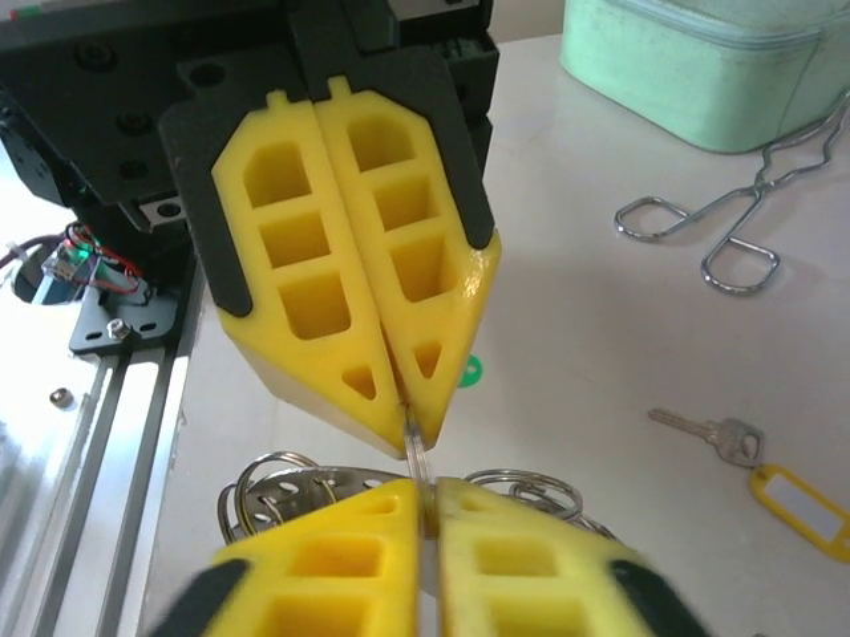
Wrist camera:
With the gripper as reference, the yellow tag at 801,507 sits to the right.
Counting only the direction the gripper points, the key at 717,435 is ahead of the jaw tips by 0.14m.
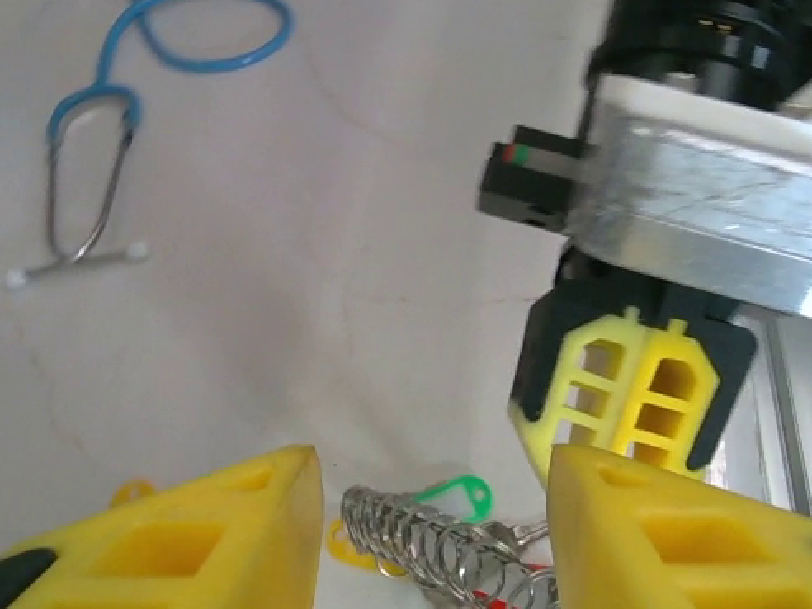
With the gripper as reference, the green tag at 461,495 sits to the right.
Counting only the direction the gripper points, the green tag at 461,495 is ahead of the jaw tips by 0.16m.
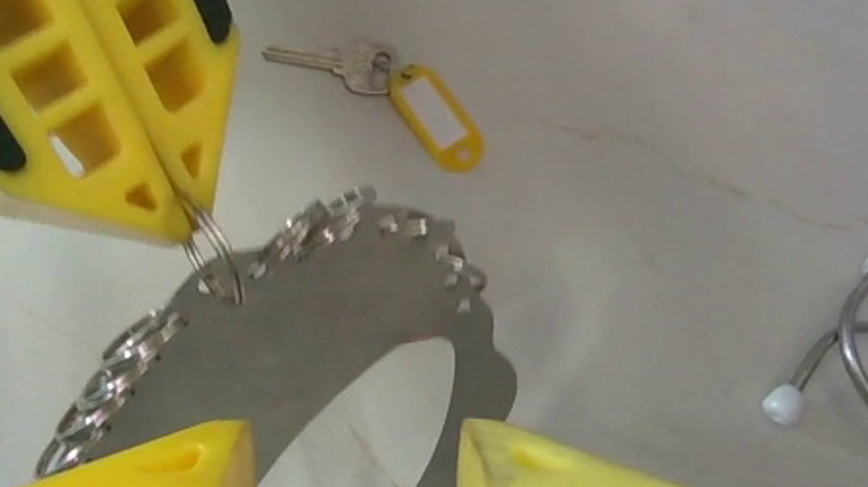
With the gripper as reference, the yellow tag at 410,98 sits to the right.
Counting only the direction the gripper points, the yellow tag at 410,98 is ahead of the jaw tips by 0.22m.
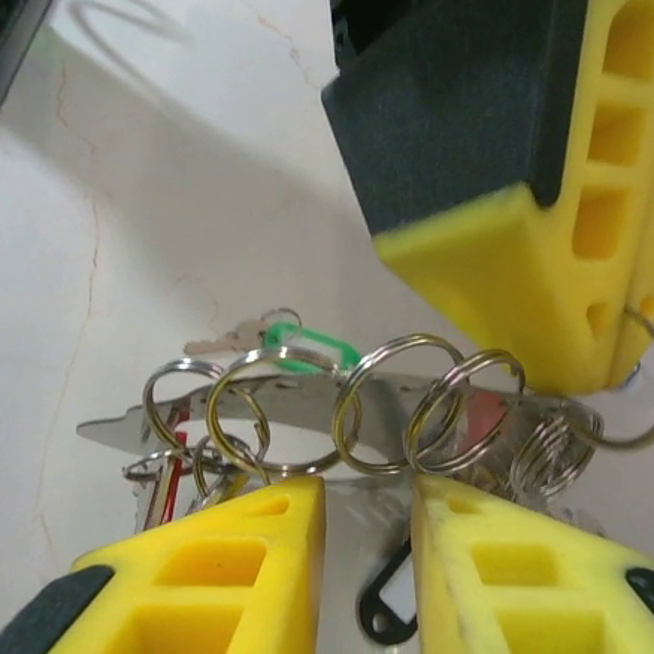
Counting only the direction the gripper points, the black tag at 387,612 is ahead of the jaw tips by 0.07m.
